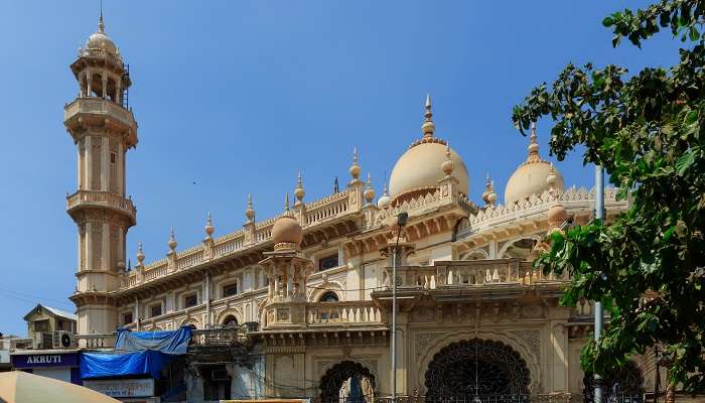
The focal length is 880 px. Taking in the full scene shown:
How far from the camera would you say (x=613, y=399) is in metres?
18.7

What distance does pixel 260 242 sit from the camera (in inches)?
1451

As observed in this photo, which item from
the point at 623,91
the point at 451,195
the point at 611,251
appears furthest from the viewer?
the point at 451,195

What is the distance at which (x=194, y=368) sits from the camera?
22.6m

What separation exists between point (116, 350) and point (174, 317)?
15.6 metres

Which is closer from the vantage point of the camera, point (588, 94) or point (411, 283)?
point (588, 94)

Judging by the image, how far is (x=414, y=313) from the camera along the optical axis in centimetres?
1984

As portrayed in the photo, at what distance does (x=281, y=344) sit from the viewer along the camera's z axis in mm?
20531

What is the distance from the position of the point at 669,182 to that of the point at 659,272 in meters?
1.13

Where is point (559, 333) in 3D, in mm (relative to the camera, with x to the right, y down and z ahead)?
(4475, 2863, 19094)

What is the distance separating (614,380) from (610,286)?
9.70 metres

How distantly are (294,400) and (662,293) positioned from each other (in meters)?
10.7

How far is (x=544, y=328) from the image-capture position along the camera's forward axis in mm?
19281

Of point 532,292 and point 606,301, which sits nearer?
point 606,301

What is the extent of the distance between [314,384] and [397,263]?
335 cm

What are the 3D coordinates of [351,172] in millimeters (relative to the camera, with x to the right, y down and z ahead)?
(-19, -1097, 33750)

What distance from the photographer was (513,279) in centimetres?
1952

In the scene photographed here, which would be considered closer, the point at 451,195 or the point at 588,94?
the point at 588,94

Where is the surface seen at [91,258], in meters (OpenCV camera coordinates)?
(-13.00, 2.83, 43.94)

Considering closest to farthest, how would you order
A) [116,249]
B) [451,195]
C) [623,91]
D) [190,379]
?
[623,91] → [190,379] → [451,195] → [116,249]

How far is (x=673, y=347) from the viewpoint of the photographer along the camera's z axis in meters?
11.9

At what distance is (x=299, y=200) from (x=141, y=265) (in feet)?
41.2

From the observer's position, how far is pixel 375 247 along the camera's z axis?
31.6 m
